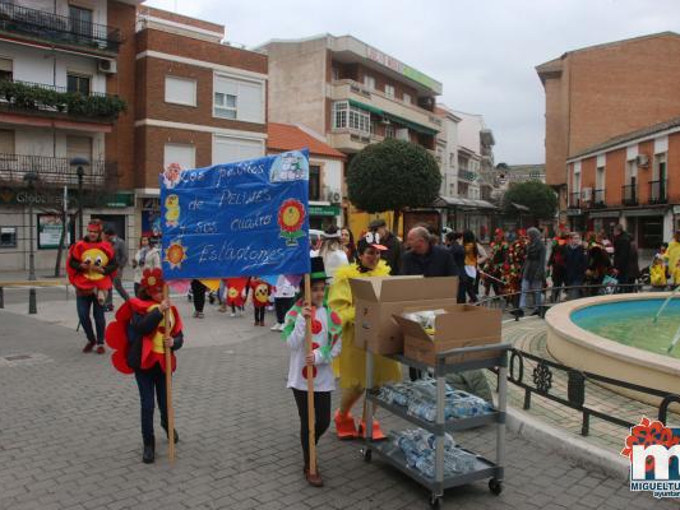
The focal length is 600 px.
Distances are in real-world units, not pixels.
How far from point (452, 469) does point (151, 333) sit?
2.51 m

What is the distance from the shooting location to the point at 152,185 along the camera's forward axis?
28686 mm

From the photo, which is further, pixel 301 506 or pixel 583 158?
pixel 583 158

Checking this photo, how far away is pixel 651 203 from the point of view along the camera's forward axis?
103ft

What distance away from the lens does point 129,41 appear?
2879 centimetres

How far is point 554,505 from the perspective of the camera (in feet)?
13.1

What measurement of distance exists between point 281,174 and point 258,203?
297 mm

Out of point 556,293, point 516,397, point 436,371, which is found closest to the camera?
point 436,371

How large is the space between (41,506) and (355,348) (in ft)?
8.27

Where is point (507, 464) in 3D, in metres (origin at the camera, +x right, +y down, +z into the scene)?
(1.31, 1.64, 4.68)

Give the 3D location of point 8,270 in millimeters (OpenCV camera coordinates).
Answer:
(-13919, 668, 25019)

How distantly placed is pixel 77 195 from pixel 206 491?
24.7 m

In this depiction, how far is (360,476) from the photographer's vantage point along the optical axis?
4.50 meters

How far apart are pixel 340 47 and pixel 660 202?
21924 millimetres

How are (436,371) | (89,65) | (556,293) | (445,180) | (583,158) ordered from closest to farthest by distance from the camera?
1. (436,371)
2. (556,293)
3. (89,65)
4. (583,158)
5. (445,180)

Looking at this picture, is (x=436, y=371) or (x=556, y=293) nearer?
(x=436, y=371)

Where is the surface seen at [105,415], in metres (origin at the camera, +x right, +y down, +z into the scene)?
(-2.29, 1.56, 5.82)

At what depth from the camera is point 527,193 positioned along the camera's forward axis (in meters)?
57.8

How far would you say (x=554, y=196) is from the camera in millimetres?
57705

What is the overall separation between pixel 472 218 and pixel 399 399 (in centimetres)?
4246

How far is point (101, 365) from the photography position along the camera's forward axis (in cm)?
778

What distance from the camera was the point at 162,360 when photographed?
484cm

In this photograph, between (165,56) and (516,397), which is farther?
(165,56)
